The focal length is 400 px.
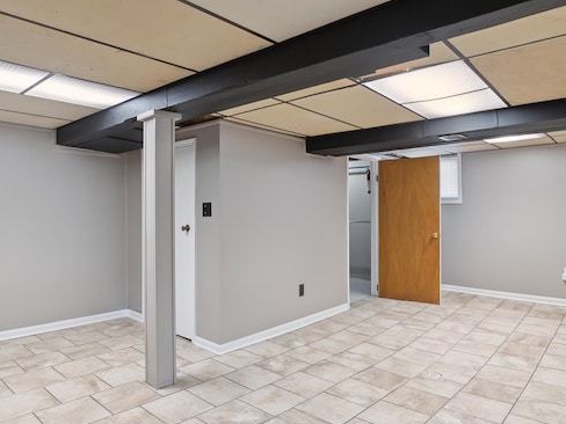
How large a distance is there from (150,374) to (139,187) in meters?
2.57

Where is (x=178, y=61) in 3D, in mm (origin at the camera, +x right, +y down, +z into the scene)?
(-651, -930, 2465)

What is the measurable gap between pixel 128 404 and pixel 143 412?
0.59 feet

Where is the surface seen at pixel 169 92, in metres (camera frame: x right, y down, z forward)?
(-0.83, -0.88, 2.92)

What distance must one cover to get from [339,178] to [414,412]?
330 cm

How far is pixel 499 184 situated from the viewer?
630 centimetres

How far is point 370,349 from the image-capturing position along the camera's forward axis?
4.08m

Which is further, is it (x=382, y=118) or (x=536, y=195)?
(x=536, y=195)

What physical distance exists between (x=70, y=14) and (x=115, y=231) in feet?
12.1

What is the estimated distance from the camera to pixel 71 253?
469 cm

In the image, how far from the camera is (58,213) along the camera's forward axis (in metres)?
4.58

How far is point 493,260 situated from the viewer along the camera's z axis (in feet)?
21.0

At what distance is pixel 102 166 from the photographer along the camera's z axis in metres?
4.99

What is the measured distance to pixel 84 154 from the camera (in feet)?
15.7

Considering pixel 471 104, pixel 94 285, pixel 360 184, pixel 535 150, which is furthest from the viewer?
pixel 360 184

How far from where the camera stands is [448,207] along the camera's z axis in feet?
22.4

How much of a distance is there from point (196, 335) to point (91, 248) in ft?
6.09

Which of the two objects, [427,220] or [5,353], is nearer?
[5,353]

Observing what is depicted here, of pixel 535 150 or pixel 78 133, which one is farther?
pixel 535 150

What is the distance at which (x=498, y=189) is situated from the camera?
6.31 m

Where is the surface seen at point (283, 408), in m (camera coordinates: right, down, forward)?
(0.00, 1.37, 2.82)

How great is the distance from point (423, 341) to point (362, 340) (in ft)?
2.08

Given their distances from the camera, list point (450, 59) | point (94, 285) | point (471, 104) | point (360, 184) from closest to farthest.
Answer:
1. point (450, 59)
2. point (471, 104)
3. point (94, 285)
4. point (360, 184)
